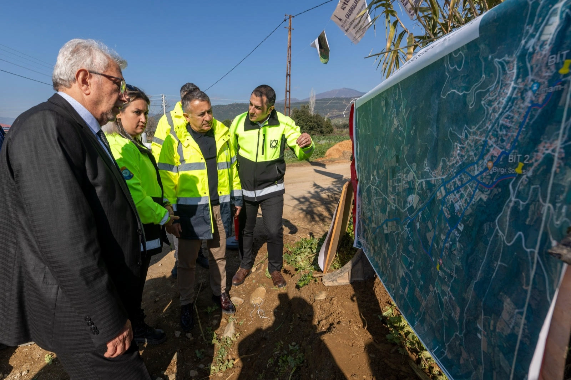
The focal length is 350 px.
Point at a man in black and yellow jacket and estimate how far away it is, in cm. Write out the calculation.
Pixel: (264, 175)
Edges: (268, 86), (274, 285)
Apparent span = √((274 − 268)² + (285 − 86)²) = 199 px
Physical span ≈ 167.3 cm
Distance from the camera = focal length × physical span / apparent span = 350 × 167.3 / 199 = 294.2 cm
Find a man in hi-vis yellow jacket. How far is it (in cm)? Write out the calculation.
Pixel: (201, 198)
Edges: (191, 328), (197, 90)
Apparent span = √((197 − 191)² + (328 − 90)²) = 238 px
Physical span ≈ 176.3 cm
Distance from the camera = focal length × physical span / apparent span = 350 × 176.3 / 238 = 259.3 cm
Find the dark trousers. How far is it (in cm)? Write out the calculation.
Pixel: (271, 231)
Edges: (264, 199), (269, 272)
Apparent span = √((269 − 264)² + (272 − 199)²) = 73 px
Physical span ≈ 65.4 cm
Distance from the camera = focal length × physical span / apparent span = 350 × 65.4 / 73 = 313.6 cm
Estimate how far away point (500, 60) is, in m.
1.140
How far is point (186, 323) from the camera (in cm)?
274.6
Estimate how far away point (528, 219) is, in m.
1.063
